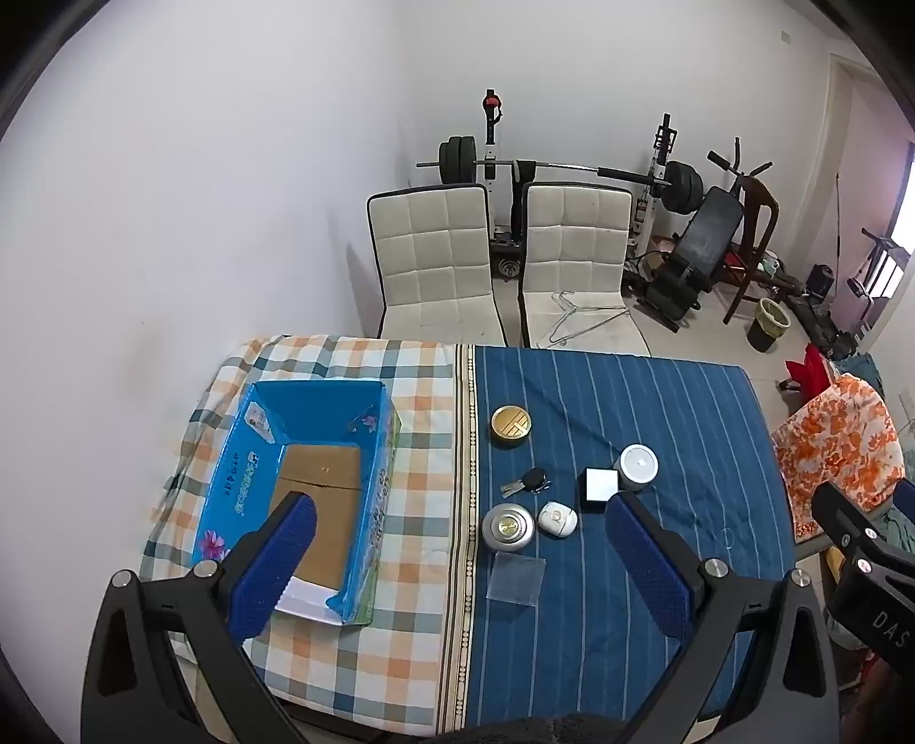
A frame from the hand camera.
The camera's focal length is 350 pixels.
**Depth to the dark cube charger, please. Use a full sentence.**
The camera's distance to the dark cube charger comes out to 476 millimetres.

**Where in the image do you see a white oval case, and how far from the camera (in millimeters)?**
(558, 518), 460 millimetres

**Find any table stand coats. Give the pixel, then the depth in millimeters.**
I can't spot any table stand coats.

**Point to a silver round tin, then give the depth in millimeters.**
(508, 527), 432 millimetres

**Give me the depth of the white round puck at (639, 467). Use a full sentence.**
From where the picture was taken, the white round puck at (639, 467) is about 481 millimetres away.

